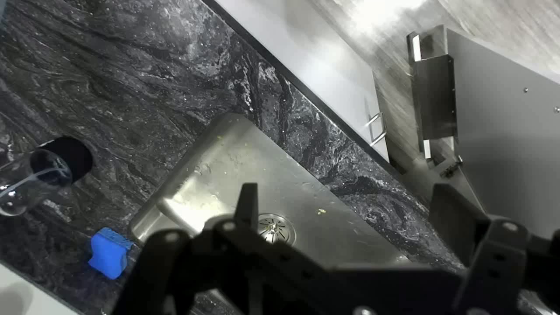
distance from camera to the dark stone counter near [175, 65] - 46 centimetres
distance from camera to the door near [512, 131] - 65 centimetres
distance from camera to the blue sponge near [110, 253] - 65 centimetres
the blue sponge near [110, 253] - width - 9 centimetres
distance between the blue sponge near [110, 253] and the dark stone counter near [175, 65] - 43 centimetres
